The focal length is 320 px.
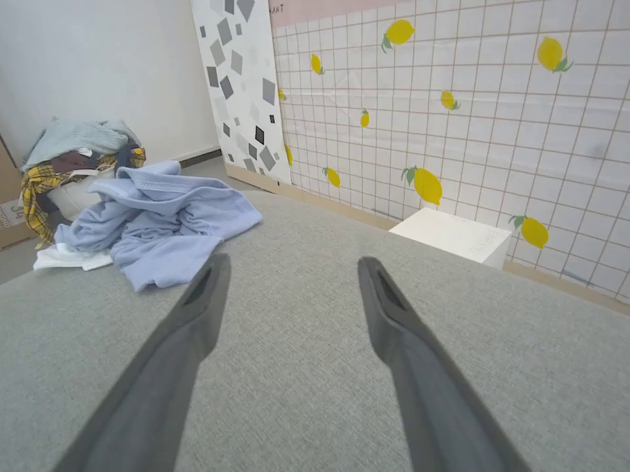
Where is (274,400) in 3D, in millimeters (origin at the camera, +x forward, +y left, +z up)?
(203, 25, -105)

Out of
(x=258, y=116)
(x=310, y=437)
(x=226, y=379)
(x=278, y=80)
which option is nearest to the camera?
(x=310, y=437)

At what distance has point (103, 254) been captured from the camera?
14.45 inches

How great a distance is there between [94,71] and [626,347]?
1.942 meters

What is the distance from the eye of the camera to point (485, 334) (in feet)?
0.806

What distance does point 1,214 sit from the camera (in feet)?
3.799

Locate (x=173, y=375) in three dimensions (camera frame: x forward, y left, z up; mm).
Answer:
(69, 31, -31)

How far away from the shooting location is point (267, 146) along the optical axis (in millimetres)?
1306

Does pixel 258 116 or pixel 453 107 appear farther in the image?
pixel 258 116

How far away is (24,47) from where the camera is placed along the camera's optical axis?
1.206 metres

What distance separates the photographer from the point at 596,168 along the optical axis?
617mm

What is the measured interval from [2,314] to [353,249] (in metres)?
0.391

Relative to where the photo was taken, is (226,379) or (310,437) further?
(226,379)

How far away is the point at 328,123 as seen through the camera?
1.030m

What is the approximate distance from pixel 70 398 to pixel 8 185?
1433 mm

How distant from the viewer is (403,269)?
32.3cm

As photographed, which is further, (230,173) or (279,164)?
(230,173)

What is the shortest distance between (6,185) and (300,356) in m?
1.544

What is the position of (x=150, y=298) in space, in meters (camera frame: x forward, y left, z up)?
(0.301, 0.160, -0.061)

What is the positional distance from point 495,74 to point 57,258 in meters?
0.820

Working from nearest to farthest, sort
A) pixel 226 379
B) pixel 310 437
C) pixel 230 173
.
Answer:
1. pixel 310 437
2. pixel 226 379
3. pixel 230 173

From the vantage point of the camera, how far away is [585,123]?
602 mm

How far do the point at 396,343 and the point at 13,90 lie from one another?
1870 mm
